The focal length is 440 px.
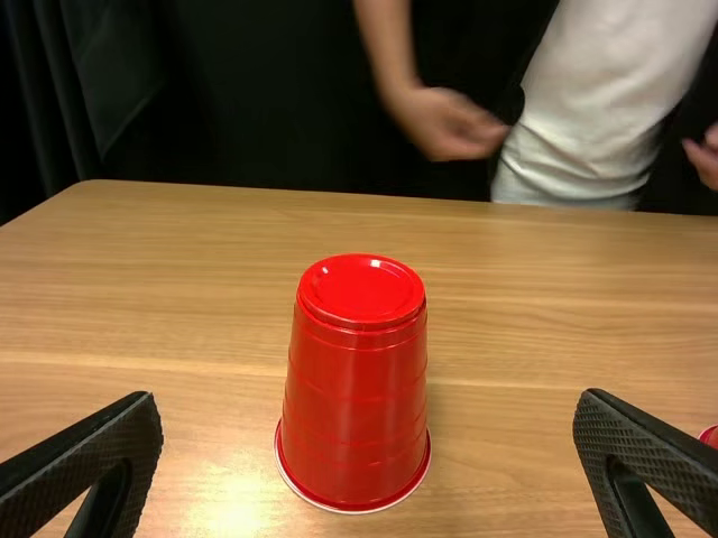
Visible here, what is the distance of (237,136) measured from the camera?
0.66 metres

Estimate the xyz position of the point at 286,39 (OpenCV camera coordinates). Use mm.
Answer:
(-103, -309, 592)

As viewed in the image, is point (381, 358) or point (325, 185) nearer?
point (381, 358)

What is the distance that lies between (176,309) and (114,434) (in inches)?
12.73

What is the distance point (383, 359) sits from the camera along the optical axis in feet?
0.65

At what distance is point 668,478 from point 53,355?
37.0 cm

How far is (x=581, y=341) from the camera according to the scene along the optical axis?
0.36 metres

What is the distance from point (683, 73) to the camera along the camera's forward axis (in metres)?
0.55

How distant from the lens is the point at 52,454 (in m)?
0.06

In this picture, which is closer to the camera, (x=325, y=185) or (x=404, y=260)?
(x=404, y=260)

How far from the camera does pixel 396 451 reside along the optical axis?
0.22 metres

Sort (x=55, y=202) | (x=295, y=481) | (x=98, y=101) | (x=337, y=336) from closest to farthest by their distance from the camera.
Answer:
1. (x=337, y=336)
2. (x=295, y=481)
3. (x=55, y=202)
4. (x=98, y=101)

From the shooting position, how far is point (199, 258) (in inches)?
17.38

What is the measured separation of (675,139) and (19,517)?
0.77m

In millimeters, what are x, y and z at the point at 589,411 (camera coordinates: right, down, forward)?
(40, 26, 77)

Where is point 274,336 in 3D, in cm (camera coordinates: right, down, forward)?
(-7.0, 5.5, 34.6)

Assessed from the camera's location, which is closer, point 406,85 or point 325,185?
point 406,85

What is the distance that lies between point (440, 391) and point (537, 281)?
0.19 m

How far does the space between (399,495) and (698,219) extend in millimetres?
613

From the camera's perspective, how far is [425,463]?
0.25m

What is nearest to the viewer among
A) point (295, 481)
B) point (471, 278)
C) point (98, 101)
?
point (295, 481)

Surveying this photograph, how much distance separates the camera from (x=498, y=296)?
1.356ft
